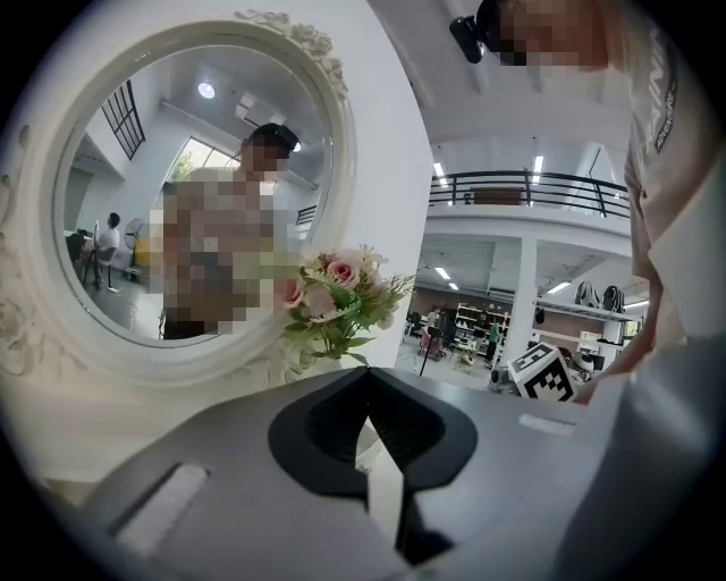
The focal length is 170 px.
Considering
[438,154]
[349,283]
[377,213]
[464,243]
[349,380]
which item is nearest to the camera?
[349,380]

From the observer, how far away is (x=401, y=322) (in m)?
0.812

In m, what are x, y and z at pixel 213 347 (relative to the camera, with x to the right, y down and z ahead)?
(-0.216, 0.087, 0.192)

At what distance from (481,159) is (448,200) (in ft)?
8.425

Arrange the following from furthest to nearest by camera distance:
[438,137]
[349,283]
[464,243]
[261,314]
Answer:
[438,137], [464,243], [261,314], [349,283]

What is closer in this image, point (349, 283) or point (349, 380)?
point (349, 380)

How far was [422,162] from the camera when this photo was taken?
0.768m

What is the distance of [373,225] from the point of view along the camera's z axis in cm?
49.0

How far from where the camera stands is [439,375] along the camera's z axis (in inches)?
131.85

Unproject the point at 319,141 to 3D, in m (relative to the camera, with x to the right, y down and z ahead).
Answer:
(-0.095, -0.308, 0.291)

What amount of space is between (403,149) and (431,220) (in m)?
2.525

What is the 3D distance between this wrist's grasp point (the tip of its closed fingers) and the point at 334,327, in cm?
14.1

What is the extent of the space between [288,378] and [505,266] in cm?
414.3

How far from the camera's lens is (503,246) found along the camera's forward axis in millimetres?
2326

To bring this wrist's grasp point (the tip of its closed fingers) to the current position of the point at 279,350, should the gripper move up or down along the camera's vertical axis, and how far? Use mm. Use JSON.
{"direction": "down", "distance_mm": 61}

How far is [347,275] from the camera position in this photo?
0.193 meters

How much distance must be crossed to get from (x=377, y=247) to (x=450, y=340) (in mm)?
5175

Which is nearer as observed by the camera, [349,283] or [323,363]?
[349,283]

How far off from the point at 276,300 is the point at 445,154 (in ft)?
18.409

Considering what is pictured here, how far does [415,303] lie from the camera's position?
498.7 centimetres

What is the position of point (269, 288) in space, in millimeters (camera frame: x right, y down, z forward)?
(-111, 2, 185)

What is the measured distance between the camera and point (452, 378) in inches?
128.51

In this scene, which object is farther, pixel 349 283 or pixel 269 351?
pixel 269 351

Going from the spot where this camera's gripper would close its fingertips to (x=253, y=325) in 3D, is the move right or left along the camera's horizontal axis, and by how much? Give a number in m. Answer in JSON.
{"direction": "left", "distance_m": 0.177}

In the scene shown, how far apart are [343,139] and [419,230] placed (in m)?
0.639

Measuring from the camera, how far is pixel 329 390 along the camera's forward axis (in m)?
0.072

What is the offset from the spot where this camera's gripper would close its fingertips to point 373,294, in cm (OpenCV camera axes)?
(0.6, -4.2, 14.6)
